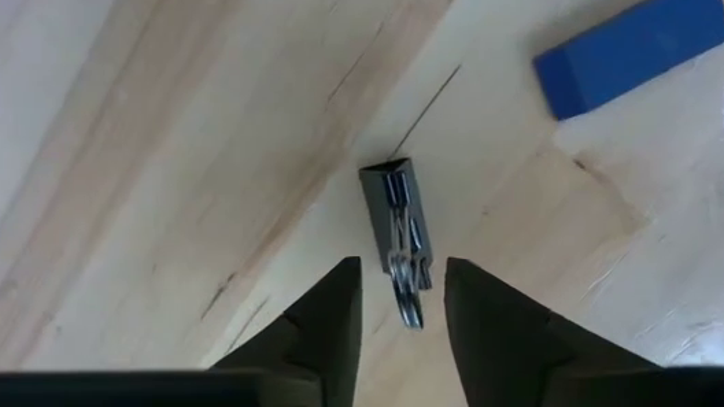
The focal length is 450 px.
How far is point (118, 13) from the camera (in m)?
0.12
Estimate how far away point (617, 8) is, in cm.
12.3
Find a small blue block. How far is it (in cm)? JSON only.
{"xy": [675, 26], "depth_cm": 12.0}
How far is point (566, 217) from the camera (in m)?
0.14
